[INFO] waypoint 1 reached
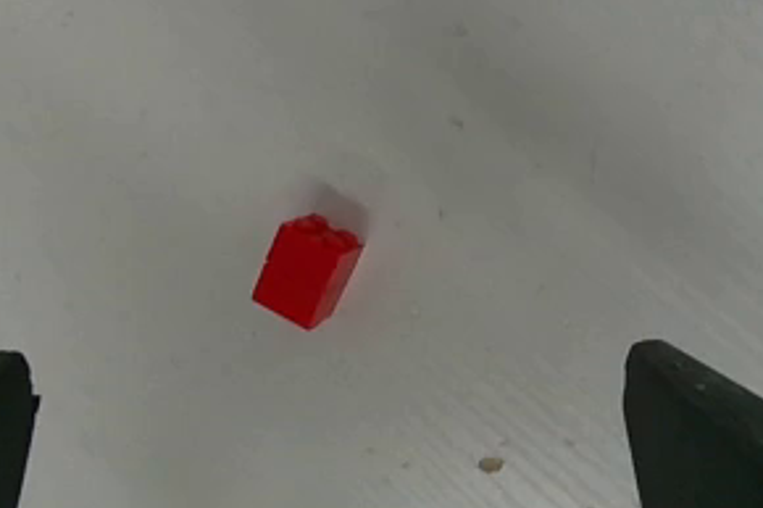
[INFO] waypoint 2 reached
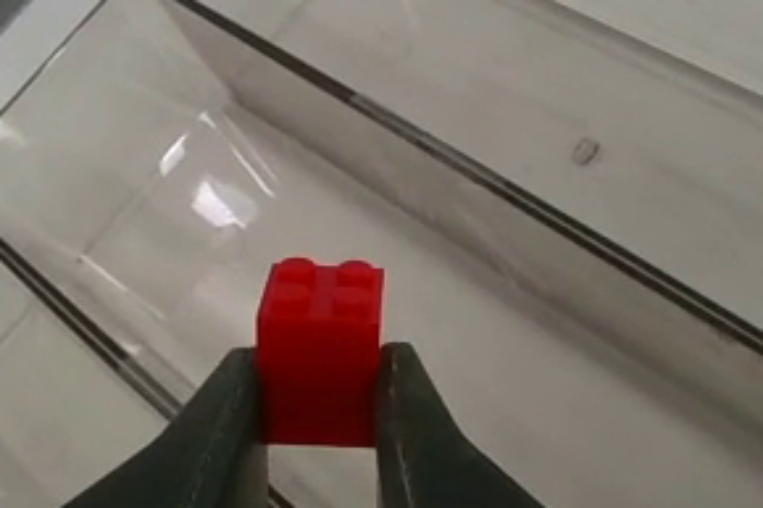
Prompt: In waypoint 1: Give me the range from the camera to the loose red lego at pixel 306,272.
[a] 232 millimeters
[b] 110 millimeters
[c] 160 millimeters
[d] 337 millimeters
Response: a

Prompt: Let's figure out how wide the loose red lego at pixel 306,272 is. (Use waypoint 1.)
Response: 19 millimeters

